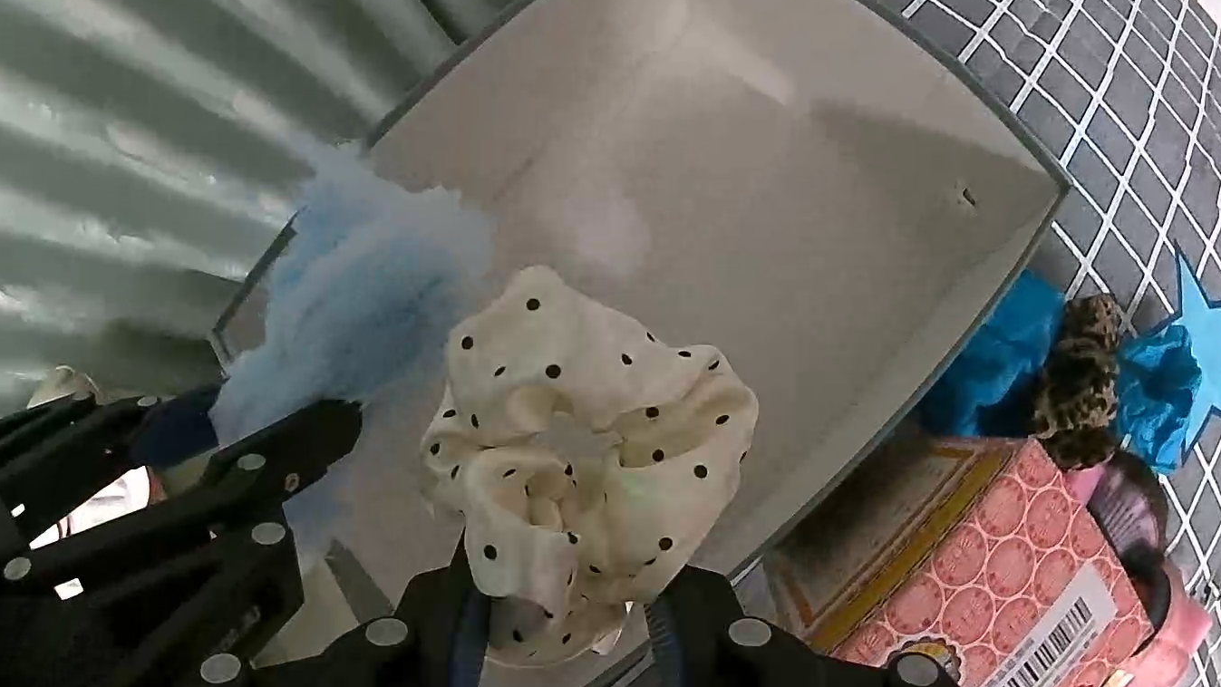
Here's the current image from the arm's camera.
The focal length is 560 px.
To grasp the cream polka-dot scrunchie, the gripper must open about 5.4 cm.
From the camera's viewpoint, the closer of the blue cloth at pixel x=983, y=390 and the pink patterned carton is the pink patterned carton.
